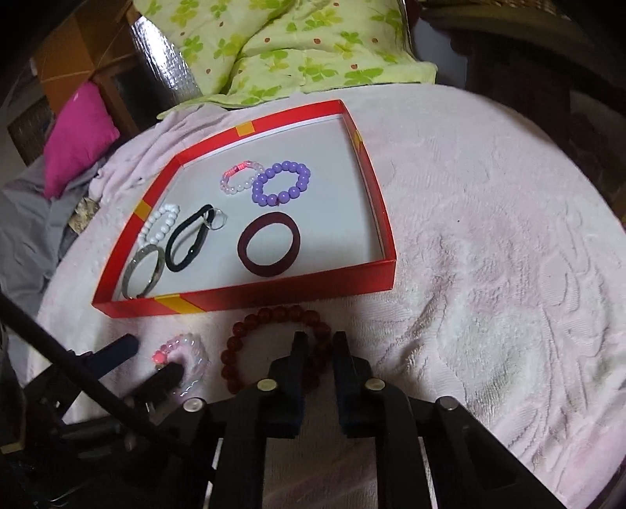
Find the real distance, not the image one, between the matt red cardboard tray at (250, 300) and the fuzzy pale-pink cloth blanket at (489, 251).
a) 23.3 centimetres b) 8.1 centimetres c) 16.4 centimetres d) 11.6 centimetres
c

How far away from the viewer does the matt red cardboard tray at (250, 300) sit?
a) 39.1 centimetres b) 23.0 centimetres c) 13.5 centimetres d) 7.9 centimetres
c

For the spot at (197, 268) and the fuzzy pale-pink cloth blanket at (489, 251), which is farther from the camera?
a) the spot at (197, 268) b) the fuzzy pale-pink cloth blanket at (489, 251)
a

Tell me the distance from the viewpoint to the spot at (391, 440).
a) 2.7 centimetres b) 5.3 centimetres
b

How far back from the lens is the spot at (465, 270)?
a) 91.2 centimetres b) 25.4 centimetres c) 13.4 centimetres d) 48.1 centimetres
c

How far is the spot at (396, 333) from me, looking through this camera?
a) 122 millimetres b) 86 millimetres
a

